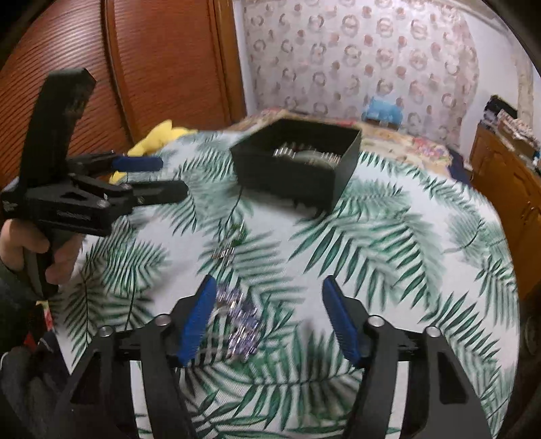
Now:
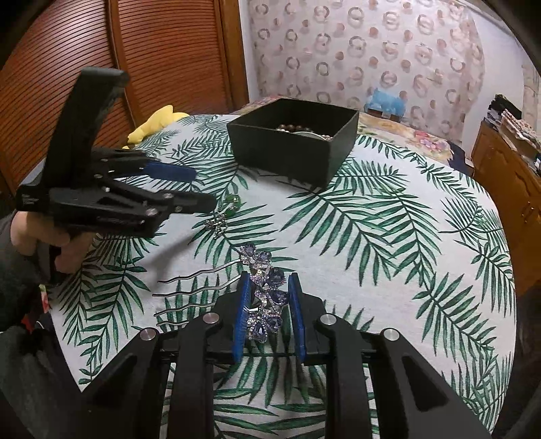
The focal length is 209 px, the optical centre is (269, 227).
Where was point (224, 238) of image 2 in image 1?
[232, 270]
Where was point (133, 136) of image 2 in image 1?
[132, 152]
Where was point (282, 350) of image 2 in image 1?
[296, 378]
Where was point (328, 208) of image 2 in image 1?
[335, 234]
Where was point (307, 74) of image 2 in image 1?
[303, 85]
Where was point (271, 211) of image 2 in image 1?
[277, 240]
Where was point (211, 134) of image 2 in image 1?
[212, 154]
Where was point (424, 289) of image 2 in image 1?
[430, 311]
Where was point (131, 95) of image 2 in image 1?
[130, 111]
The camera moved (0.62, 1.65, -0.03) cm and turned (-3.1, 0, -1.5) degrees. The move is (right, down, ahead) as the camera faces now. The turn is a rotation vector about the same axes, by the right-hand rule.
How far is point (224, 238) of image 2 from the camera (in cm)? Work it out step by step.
In image 1: (232, 270)
Lens distortion: small
Corrected for the turn = (232, 270) rotated by (3.1, 0, 1.5) degrees = (231, 257)
Parallax in y = 257 − 238 = 19 px
Pixels from centre = 257 − 227 = 30 px
Depth = (focal length × move down − pixels from centre × move ahead) / parallax = (209 × 1.65 − 30 × (-0.03)) / 19 = (344.85 − (-0.9)) / 19 = 345.75 / 19 = 18.2 cm
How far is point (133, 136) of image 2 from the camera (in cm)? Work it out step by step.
In image 1: (132, 152)
Lens distortion: too large to triangulate
Estimated depth ≈ 57.9 cm
